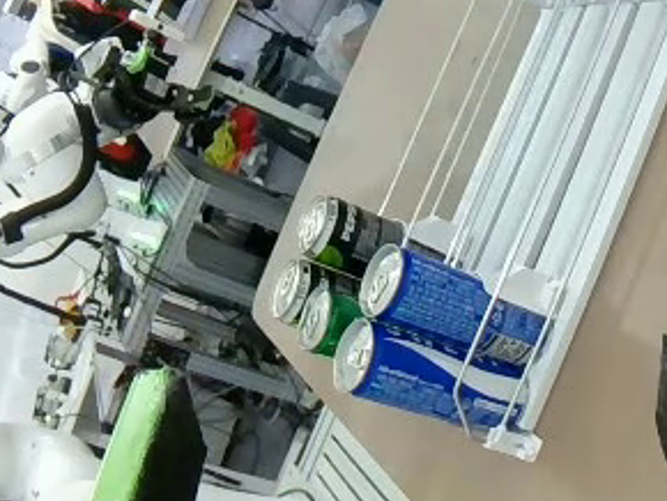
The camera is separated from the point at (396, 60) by 105.4 centimetres.
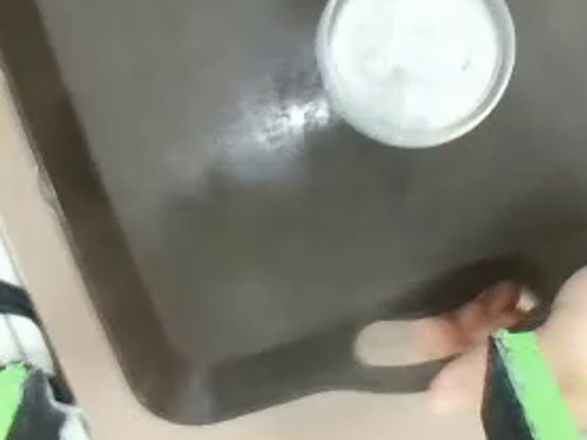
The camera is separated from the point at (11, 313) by 72.0 centimetres.
